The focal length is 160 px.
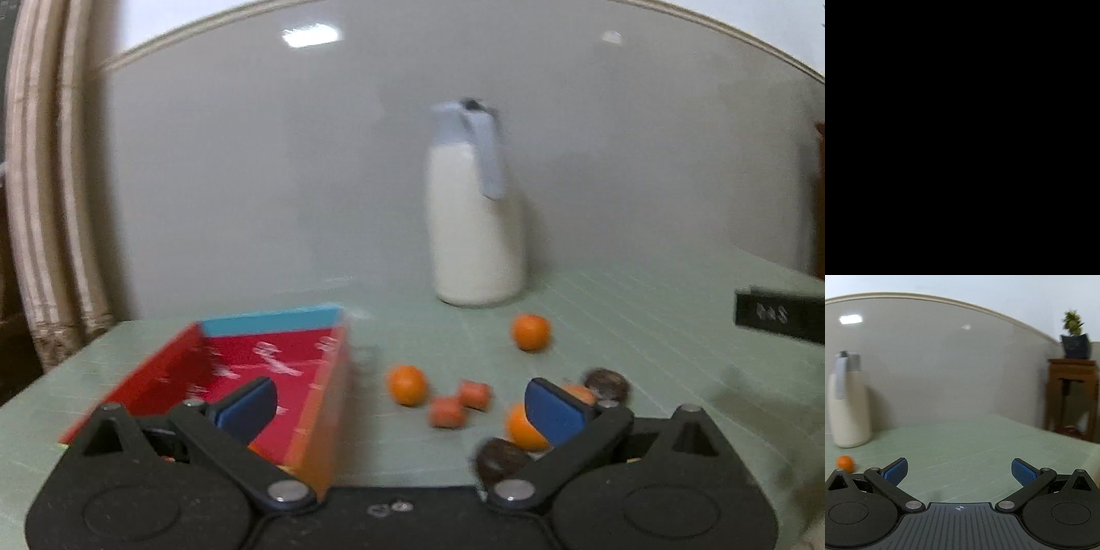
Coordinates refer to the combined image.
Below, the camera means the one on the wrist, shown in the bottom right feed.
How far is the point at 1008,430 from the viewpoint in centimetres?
52.3

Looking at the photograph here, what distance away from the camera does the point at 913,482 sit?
242 mm

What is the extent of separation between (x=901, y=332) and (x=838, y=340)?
24.6 centimetres

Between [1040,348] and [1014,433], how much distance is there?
0.768 metres

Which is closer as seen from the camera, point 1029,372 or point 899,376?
point 899,376

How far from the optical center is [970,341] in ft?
2.188

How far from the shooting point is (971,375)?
2.279 feet

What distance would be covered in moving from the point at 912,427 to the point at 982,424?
0.260 meters

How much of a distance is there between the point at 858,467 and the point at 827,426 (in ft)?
1.046

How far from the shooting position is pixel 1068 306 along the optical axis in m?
1.112

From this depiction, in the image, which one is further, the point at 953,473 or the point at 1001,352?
the point at 1001,352

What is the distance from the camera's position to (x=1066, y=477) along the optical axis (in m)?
0.076

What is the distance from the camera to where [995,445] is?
395mm

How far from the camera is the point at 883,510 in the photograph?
47mm

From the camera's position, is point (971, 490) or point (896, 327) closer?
point (971, 490)

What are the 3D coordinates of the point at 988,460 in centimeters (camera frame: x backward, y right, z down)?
(-32.2, 5.5, 10.0)

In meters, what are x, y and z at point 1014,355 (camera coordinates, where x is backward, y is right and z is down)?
(-0.812, 0.290, -0.319)
